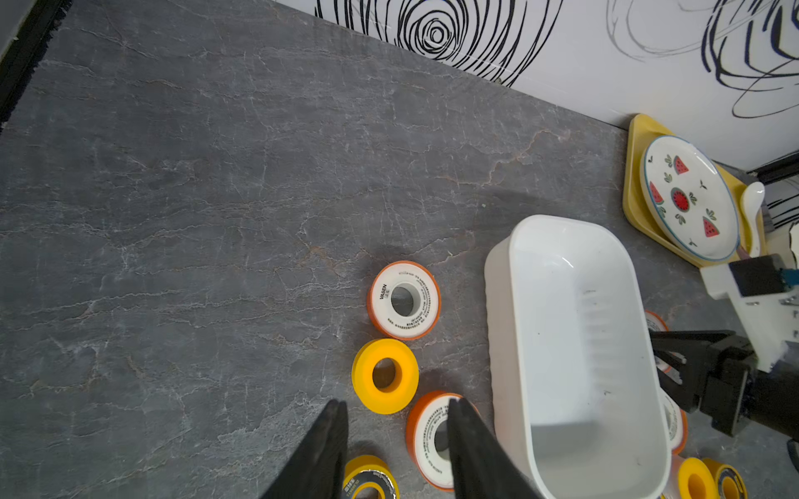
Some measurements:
1. What's the depth to the yellow tray?
About 47.7 centimeters.
2. How broad is the yellow spool located at (384, 401)?
About 5.9 centimeters.
3. Please report the distance between the lens and the yellow spool located at (384, 401).
About 23.9 centimeters.
